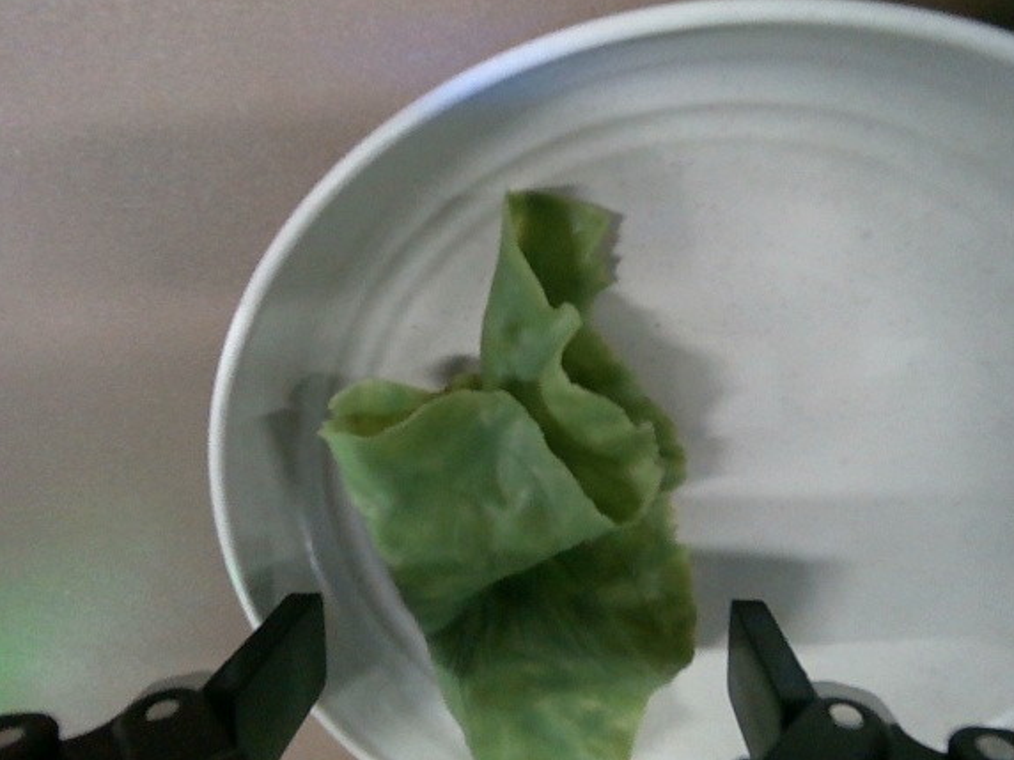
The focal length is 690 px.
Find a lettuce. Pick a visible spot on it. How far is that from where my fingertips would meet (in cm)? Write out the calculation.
Where the fingertips would meet: pixel (527, 632), depth ≈ 16.4 cm
Lettuce: pixel (507, 489), depth ≈ 12.1 cm
Forward = object depth - fingertip depth = 12.1 - 16.4 = -4.3 cm
Right of the fingertips ≈ -0.1 cm
Down from the fingertips ≈ -4.2 cm
Distance = √(forward² + right² + down²) = √((-4.3)² + (-0.1)² + (-4.2)²) = 6.0 cm
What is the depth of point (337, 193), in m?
0.103
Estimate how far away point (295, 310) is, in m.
0.120
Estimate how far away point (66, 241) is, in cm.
13.7
